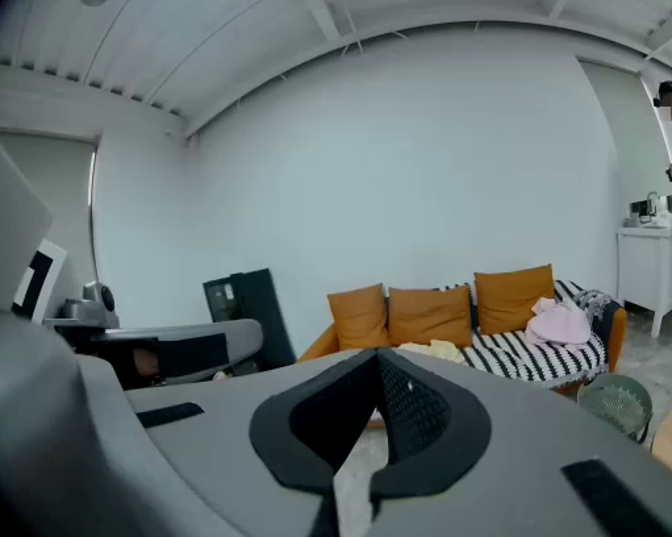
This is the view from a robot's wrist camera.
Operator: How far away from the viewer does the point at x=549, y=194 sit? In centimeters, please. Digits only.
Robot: 80.9
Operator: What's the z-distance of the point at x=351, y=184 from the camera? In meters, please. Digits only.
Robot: 1.349
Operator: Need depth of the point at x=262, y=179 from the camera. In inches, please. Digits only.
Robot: 64.9
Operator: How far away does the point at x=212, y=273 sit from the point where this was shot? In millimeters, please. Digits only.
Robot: 2081
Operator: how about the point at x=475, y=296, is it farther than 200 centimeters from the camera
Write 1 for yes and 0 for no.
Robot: 0
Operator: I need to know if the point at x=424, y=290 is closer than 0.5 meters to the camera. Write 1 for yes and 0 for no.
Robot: 0
